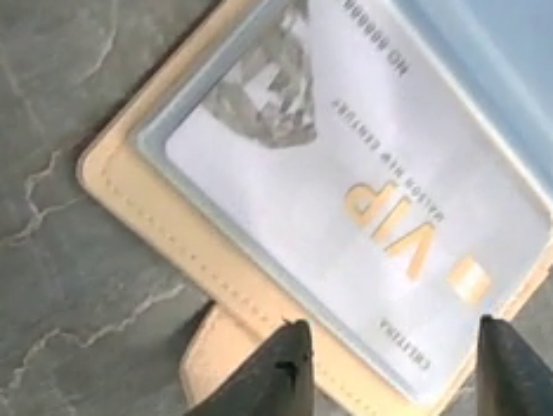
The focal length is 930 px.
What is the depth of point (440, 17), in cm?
20.5
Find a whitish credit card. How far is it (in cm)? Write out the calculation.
Pixel: (334, 147)
Opposite edges: (285, 279), (461, 98)
Size in the image = sqrt((461 - 285)^2 + (279 - 98)^2) = 252 px
True size: about 5.8 cm
Distance = focal length * true size / size in the image = 930 * 5.8 / 252 = 21.4 cm
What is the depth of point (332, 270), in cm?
20.0
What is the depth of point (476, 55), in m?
0.21
